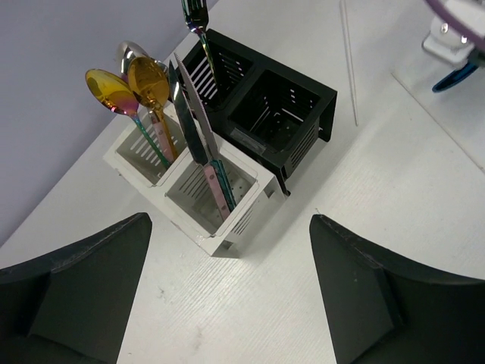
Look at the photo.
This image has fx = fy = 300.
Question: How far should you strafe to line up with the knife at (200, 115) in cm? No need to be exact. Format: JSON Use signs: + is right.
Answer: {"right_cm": -4}

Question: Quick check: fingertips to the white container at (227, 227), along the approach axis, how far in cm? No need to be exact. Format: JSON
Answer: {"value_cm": 8}

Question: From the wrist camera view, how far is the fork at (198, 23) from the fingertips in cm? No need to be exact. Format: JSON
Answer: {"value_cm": 30}

